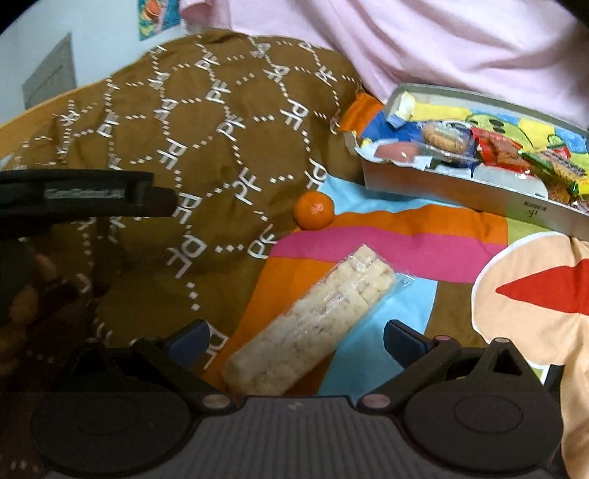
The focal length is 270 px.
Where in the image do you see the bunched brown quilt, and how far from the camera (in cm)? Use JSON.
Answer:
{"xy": [203, 147], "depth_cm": 25.6}

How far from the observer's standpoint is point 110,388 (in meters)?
0.051

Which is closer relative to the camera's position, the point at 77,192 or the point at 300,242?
the point at 77,192

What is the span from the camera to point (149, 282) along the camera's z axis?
0.175 meters

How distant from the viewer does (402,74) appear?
346mm

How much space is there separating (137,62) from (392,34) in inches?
15.45

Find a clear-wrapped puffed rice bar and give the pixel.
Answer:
(313, 324)

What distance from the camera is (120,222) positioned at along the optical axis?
0.707 ft

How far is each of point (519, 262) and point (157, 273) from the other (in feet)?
0.934

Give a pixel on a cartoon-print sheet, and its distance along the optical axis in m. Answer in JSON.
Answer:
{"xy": [405, 236], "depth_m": 0.206}

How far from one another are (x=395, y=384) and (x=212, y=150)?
259 mm

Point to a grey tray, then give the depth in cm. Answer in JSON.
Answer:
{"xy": [460, 192], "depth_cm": 20.1}

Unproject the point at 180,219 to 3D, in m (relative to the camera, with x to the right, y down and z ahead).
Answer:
(-0.103, -0.032, 0.223)

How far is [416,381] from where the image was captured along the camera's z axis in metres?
0.063

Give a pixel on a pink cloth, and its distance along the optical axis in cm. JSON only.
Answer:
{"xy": [405, 41], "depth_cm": 30.5}

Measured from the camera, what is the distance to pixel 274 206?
24.9cm

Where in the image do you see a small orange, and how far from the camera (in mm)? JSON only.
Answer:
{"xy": [314, 210], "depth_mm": 236}

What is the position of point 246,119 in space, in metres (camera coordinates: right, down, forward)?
(-0.052, -0.144, 0.257)

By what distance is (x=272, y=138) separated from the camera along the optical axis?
0.259m

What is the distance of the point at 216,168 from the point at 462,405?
0.255 m

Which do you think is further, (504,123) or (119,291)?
(504,123)

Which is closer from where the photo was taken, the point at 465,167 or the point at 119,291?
the point at 119,291

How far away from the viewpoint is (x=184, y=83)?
27.4cm
